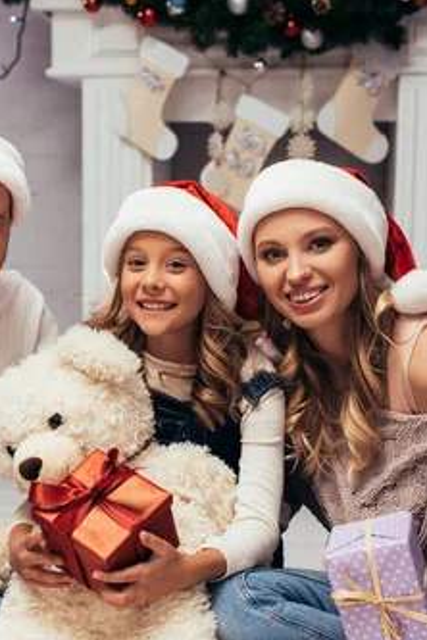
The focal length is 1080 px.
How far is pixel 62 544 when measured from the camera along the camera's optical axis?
5.09 feet

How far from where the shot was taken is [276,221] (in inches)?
69.3

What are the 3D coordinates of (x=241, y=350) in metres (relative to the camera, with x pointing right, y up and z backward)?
(0.05, -0.05, -1.85)

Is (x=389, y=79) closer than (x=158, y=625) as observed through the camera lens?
No

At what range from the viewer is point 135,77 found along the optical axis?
348 cm

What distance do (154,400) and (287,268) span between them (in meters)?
0.32

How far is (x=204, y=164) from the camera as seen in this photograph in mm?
3953

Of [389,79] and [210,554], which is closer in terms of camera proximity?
[210,554]

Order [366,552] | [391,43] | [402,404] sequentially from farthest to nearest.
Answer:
[391,43]
[402,404]
[366,552]

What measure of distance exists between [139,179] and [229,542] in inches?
82.9

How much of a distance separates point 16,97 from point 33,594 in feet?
8.69

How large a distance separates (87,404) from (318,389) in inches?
16.2

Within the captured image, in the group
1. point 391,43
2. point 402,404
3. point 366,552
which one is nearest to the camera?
point 366,552

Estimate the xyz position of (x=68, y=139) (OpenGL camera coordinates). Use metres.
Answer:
(-0.54, 0.67, -3.97)

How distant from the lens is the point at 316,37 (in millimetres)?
3300

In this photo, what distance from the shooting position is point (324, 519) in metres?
1.85

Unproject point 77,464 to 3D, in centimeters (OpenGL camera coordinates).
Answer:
(-20, -22, -160)

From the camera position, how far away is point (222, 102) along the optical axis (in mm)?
3550

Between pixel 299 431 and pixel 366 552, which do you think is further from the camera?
pixel 299 431

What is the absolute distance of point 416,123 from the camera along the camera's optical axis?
11.4 feet

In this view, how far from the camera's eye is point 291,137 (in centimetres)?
374

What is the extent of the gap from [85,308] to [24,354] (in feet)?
5.72

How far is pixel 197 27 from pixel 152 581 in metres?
2.18
